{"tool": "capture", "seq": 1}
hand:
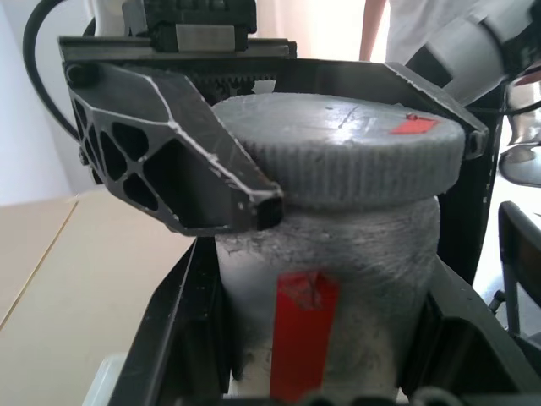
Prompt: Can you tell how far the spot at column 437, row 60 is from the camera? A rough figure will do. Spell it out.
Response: ten inches

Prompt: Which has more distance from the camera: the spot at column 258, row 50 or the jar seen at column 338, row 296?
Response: the spot at column 258, row 50

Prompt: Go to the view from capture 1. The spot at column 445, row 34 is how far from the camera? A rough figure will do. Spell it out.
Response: ten inches

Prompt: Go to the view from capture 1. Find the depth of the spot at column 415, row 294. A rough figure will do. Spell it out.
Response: two inches

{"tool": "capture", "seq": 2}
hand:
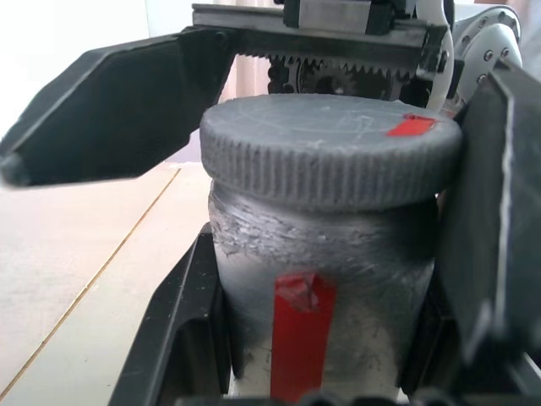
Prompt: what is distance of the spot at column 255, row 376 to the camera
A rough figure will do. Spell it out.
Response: three inches

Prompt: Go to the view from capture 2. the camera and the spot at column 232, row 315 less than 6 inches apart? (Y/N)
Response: Y

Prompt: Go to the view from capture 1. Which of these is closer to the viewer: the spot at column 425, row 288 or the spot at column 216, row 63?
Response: the spot at column 425, row 288

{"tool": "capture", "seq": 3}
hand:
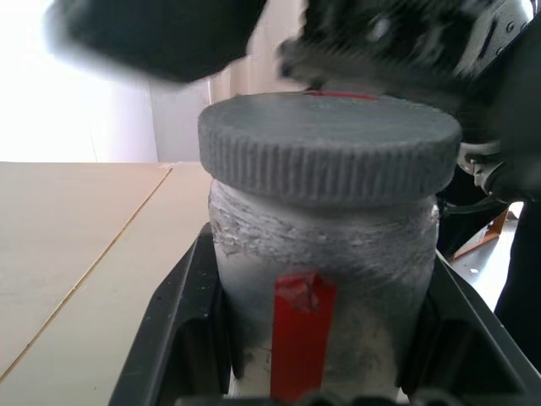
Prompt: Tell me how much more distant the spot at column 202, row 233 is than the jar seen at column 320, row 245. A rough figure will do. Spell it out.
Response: one inch

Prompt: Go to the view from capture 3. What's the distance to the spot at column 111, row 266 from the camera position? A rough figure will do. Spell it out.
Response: fourteen inches

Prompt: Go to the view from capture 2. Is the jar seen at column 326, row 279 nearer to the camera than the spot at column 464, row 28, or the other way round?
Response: the jar seen at column 326, row 279

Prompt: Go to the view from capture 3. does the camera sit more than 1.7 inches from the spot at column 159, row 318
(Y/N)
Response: Y

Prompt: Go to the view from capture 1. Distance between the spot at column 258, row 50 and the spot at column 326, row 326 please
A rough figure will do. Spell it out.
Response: three inches

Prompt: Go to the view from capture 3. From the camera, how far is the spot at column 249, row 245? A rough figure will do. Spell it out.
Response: two inches

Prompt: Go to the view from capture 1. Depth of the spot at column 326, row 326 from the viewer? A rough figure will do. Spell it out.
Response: two inches

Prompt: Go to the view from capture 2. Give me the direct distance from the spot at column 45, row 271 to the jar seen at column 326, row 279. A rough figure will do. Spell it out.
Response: sixteen inches

